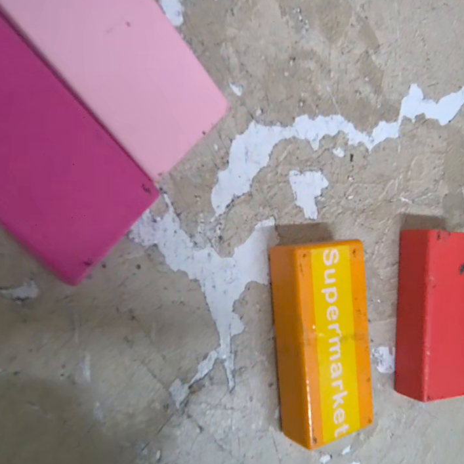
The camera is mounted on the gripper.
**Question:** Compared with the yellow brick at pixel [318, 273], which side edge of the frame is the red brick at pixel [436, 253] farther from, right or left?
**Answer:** left

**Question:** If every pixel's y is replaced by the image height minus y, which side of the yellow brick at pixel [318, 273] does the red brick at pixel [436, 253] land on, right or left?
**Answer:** right

